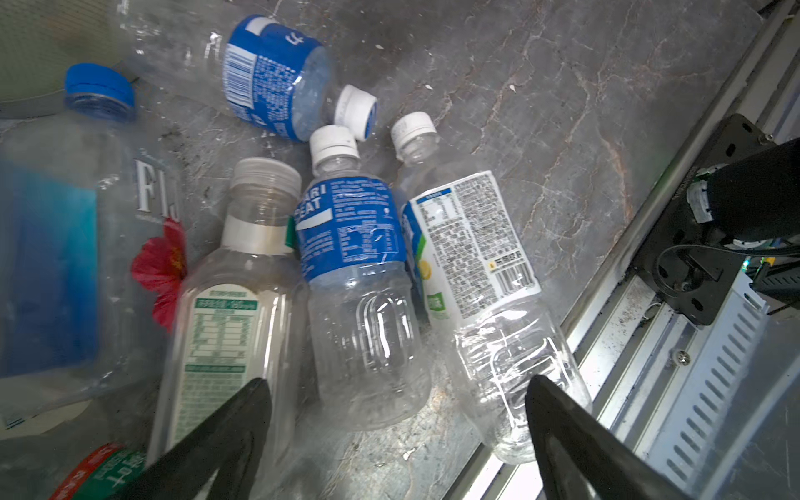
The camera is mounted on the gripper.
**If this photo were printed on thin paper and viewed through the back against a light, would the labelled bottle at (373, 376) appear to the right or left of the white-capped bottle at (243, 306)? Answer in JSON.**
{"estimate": "left"}

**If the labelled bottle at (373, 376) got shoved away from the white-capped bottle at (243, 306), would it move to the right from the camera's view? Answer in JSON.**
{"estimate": "yes"}

